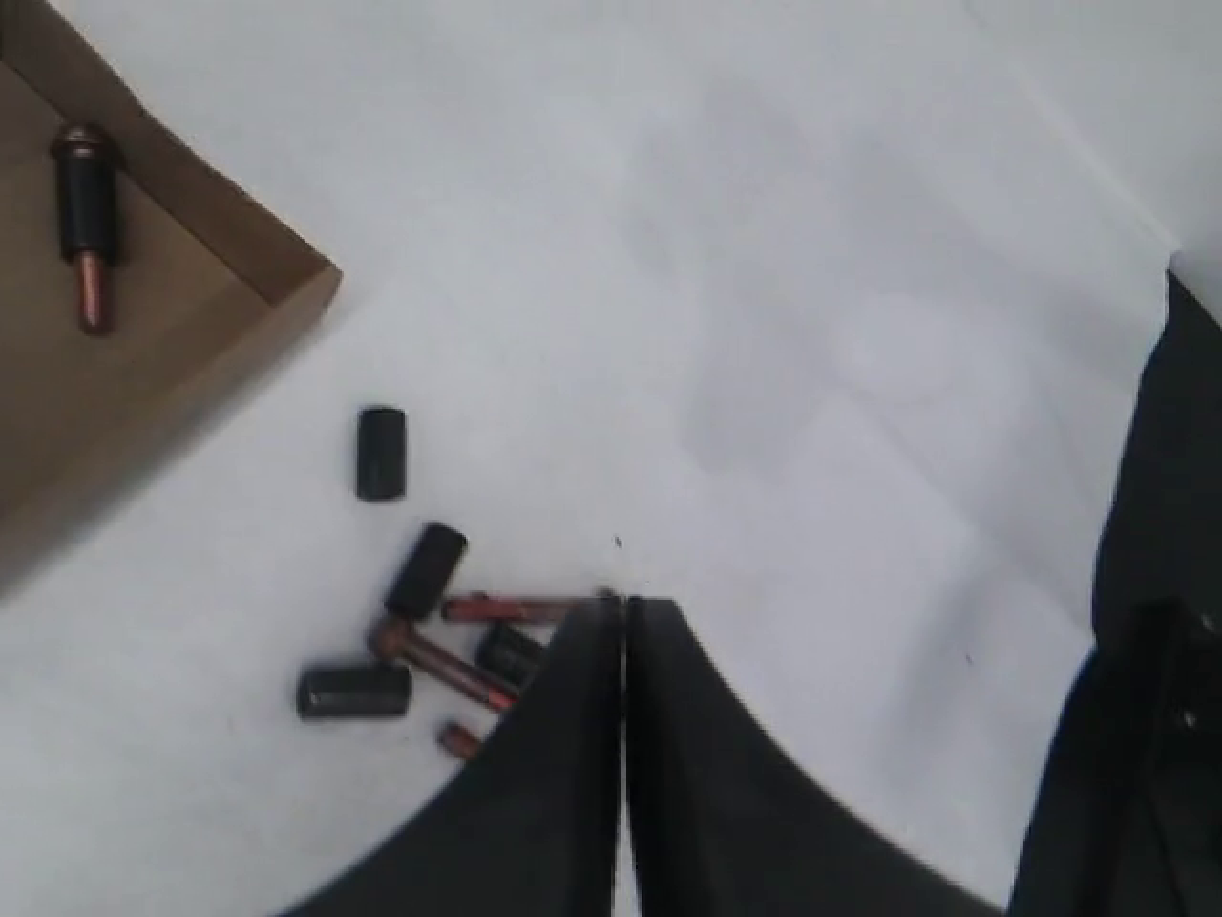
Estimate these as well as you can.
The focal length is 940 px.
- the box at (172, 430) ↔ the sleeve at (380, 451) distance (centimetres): 6.9
